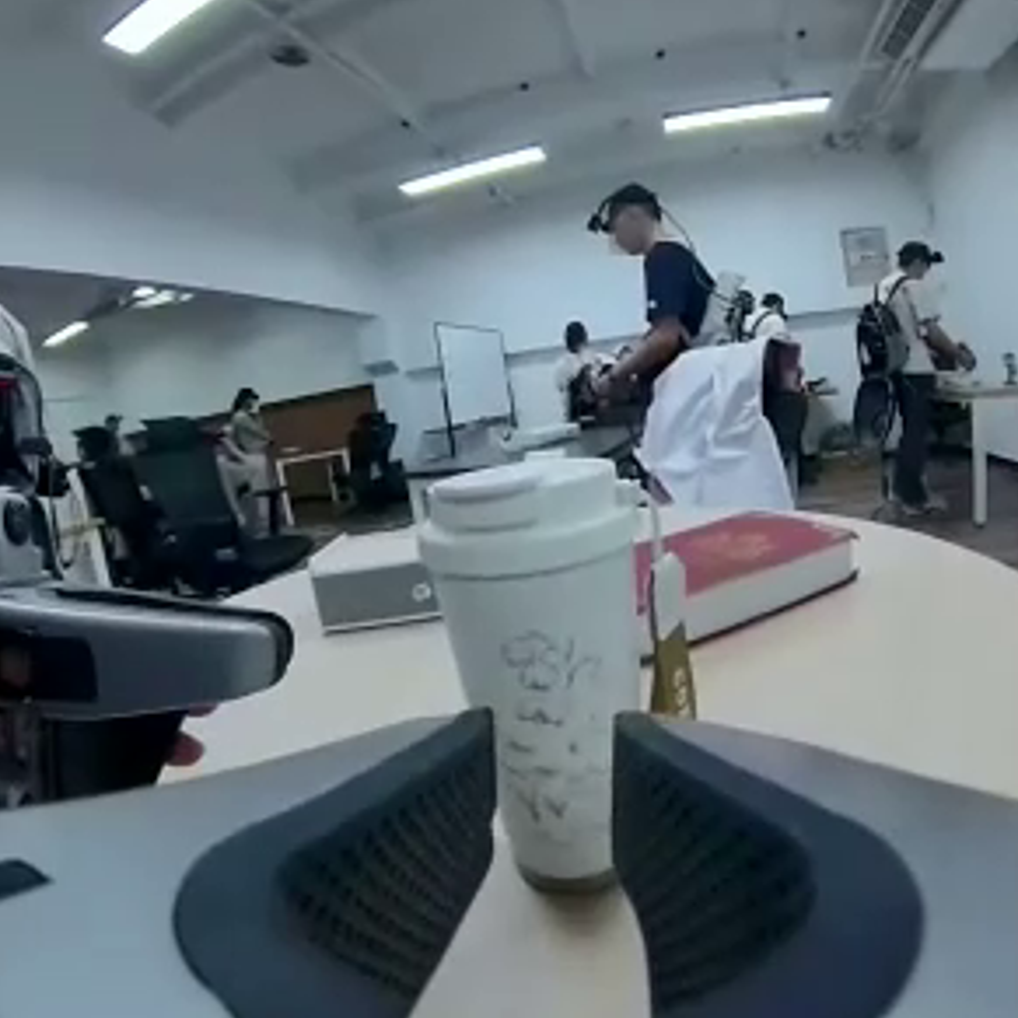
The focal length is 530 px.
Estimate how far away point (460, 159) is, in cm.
459.1
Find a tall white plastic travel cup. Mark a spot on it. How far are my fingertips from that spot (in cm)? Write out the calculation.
Where the fingertips would meet: pixel (519, 704), depth ≈ 10.7 cm
Tall white plastic travel cup: pixel (540, 722), depth ≈ 18.9 cm
Ahead = object depth - fingertip depth = 18.9 - 10.7 = 8.2 cm
Right of the fingertips ≈ 0.3 cm
Down from the fingertips ≈ 4.9 cm
Straight-line distance = √(ahead² + right² + down²) = √(8.2² + 0.3² + 4.9²) = 9.6 cm
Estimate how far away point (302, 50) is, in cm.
221.0
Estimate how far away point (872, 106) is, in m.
3.76
